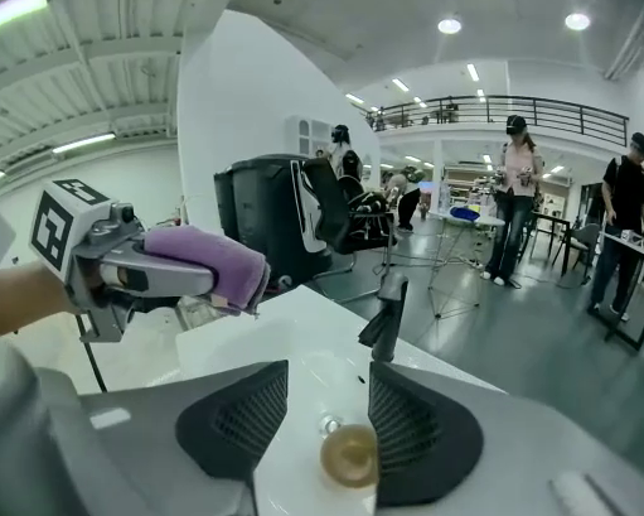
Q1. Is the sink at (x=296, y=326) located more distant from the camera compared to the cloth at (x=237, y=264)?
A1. Yes.

